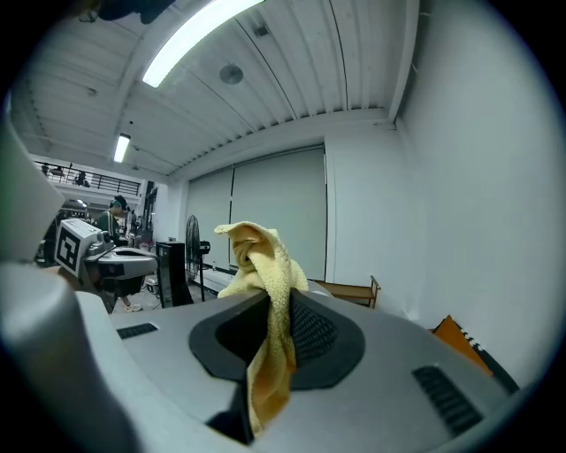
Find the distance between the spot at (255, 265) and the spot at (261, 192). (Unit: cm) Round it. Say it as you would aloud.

two hundred seventeen centimetres

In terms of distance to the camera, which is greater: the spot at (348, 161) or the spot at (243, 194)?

the spot at (243, 194)

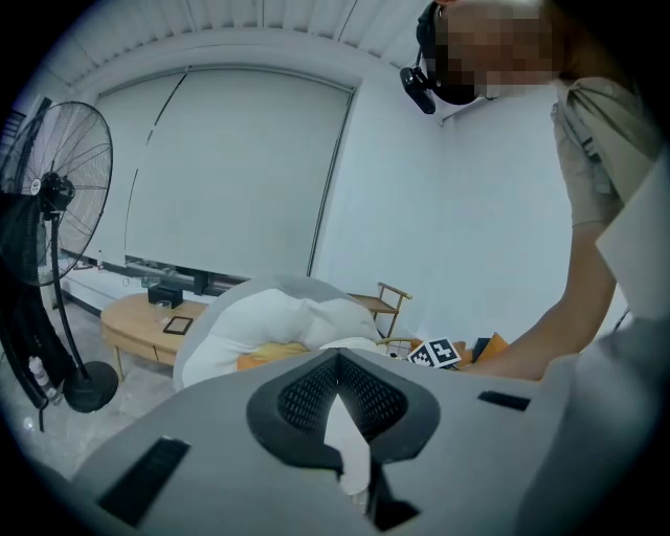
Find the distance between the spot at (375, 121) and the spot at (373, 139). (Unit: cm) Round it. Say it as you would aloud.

nineteen centimetres

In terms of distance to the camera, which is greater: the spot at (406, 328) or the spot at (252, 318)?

the spot at (406, 328)

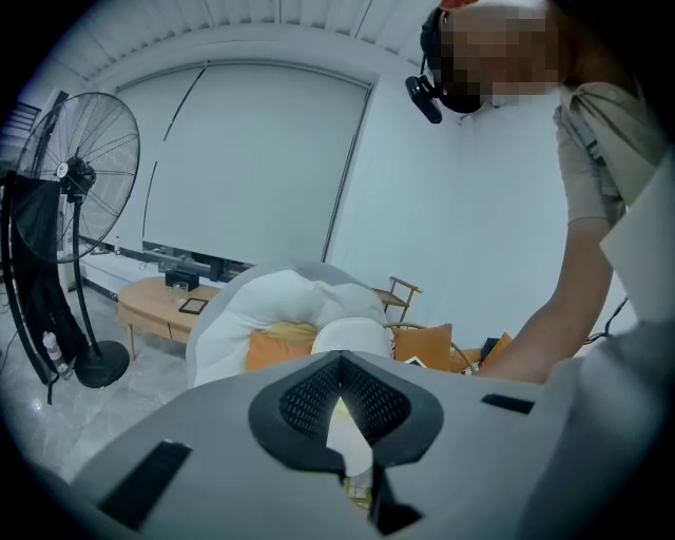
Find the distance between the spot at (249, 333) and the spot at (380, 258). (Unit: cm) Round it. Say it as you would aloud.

one hundred one centimetres

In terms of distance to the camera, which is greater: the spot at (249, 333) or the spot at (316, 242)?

the spot at (316, 242)

